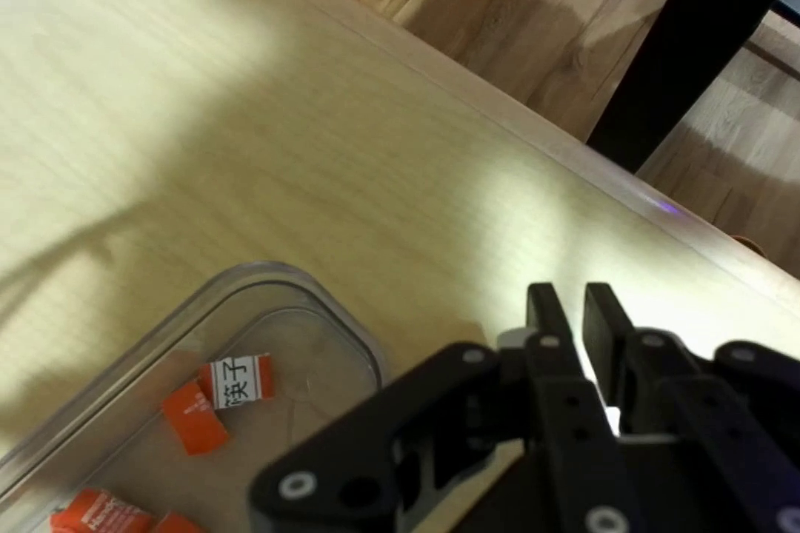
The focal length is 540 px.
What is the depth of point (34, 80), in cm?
26.6
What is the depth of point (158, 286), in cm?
24.4
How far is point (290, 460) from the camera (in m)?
0.090
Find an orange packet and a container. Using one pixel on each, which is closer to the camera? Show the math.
Orange packet: at (187, 409), depth ≈ 22.2 cm
Container: at (263, 309), depth ≈ 24.5 cm
Depths: 22.2 < 24.5
Answer: orange packet
